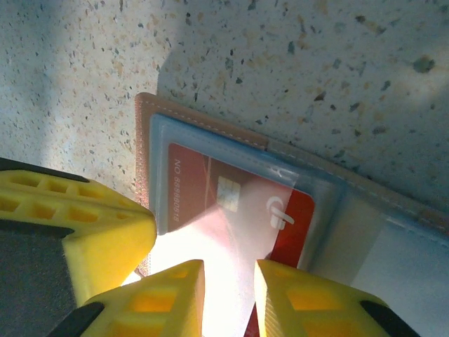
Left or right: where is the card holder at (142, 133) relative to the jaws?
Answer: Left
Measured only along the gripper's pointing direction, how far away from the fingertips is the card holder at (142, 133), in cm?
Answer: 5.0 cm
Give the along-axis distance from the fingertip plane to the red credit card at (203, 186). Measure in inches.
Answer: 1.0 in
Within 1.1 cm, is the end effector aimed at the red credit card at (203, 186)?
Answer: No
